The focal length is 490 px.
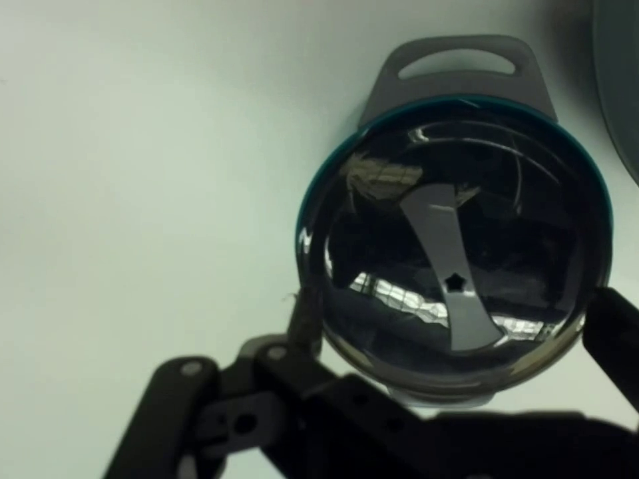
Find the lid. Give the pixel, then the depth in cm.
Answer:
(494, 243), 16.3 cm

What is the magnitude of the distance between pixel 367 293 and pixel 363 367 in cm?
3.3

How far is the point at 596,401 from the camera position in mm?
300

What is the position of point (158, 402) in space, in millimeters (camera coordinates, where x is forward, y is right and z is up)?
(100, -32, -32)

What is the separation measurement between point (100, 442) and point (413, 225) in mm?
321

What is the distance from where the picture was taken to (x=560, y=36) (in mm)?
212

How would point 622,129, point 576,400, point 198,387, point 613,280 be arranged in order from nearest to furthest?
point 198,387, point 622,129, point 613,280, point 576,400

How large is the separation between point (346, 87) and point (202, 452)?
7.19 inches

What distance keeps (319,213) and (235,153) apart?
10.2 centimetres

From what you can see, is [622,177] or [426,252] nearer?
[426,252]

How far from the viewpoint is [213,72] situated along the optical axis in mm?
239

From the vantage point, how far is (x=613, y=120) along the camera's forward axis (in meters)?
0.20

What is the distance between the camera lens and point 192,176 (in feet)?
0.87

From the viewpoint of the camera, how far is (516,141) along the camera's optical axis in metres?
0.15

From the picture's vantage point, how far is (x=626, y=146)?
0.655 ft

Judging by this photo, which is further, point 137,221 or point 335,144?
point 137,221

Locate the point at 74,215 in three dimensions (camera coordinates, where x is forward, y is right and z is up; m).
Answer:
(0.285, -0.136, 0.013)

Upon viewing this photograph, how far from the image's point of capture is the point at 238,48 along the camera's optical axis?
233mm
